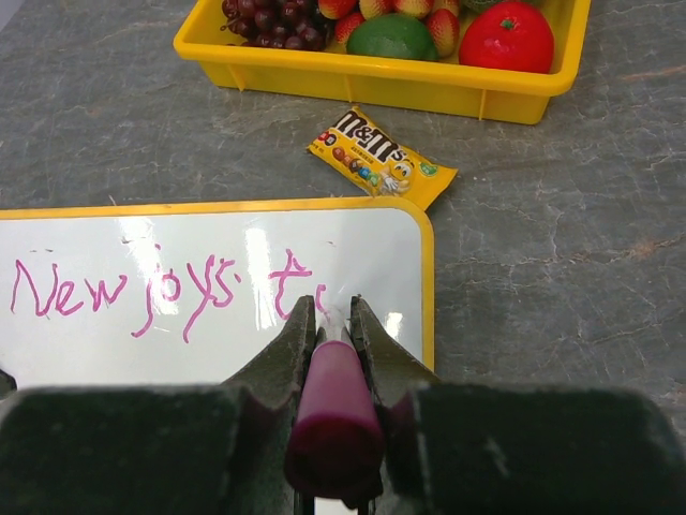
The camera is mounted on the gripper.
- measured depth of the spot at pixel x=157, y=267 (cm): 23
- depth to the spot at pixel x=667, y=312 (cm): 29
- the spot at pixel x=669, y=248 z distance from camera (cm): 30
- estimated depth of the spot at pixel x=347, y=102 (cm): 42
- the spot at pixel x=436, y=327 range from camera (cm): 31
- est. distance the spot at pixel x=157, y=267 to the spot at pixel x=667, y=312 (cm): 33
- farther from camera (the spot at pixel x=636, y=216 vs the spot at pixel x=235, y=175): spot at pixel x=235, y=175
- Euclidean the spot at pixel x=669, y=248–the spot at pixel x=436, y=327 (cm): 18
